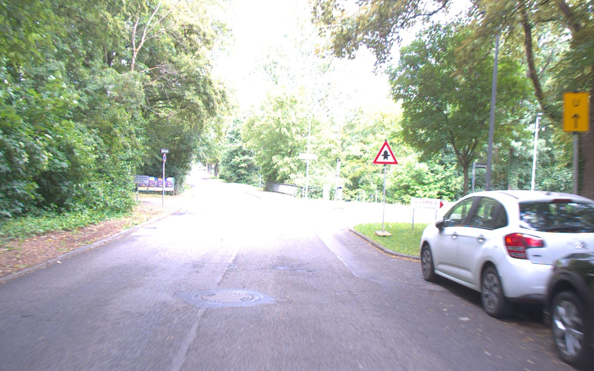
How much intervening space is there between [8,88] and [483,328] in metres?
12.6

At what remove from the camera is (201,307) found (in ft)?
22.0

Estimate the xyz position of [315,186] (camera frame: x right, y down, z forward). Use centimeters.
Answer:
(145, 3, 4342)

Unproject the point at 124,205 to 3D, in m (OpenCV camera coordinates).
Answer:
(-6.80, 0.74, 21.82)

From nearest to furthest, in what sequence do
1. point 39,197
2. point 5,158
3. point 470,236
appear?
point 470,236 → point 5,158 → point 39,197

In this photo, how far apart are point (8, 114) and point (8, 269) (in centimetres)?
622

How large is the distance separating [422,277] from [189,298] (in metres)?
4.26

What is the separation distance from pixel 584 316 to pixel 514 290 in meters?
1.57

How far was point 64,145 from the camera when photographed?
15282 mm

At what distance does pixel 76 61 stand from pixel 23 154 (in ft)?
17.5

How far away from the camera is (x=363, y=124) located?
6492 centimetres

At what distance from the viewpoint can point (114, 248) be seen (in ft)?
41.9

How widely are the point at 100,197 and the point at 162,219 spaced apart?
173 inches

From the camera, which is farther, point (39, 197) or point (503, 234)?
point (39, 197)

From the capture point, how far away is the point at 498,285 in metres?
6.72

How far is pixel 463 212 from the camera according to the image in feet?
26.8

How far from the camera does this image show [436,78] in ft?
71.6

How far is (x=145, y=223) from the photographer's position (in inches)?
765

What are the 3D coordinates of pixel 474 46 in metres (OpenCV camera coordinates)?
(2.91, -2.18, 9.05)

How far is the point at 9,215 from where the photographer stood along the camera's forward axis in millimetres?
13572

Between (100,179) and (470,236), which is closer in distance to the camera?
(470,236)

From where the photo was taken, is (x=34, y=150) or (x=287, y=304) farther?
(x=34, y=150)

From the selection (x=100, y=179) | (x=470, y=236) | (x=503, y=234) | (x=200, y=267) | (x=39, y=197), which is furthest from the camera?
(x=100, y=179)
